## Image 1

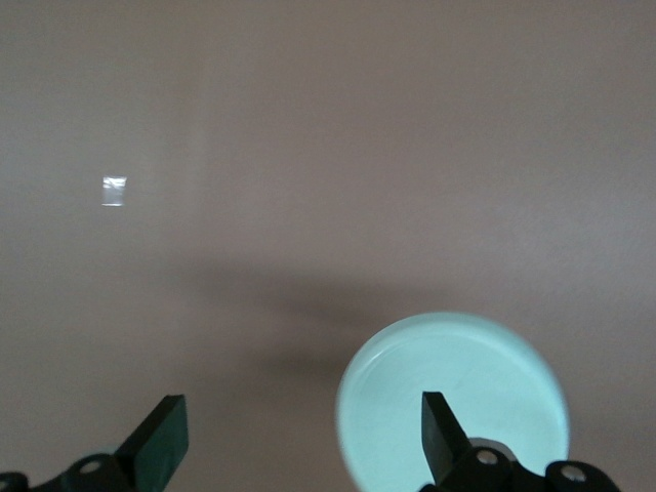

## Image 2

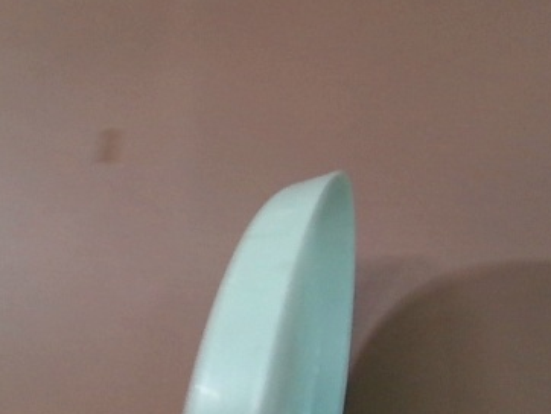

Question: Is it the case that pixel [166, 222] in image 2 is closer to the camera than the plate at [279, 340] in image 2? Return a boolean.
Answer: false

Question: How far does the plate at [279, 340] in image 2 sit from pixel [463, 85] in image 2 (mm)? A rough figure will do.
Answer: ~193 millimeters

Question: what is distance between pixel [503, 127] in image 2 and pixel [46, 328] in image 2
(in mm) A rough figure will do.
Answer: Somewhere around 395 millimeters.

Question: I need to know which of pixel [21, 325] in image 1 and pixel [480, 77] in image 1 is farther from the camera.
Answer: The more distant is pixel [21, 325] in image 1.

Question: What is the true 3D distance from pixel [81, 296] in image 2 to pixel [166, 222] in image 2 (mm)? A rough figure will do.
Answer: About 111 millimeters.

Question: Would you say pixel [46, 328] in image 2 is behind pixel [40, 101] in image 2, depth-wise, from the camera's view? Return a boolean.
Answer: false

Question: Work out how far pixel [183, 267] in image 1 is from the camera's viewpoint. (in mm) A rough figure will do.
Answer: The depth is 378 millimeters.

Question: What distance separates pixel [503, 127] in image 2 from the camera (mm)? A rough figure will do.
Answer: 277 millimeters, roughly.

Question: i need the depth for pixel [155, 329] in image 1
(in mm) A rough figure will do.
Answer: Somewhere near 384 millimeters.

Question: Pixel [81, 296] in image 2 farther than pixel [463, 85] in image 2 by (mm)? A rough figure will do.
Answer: Approximately 173 millimeters.

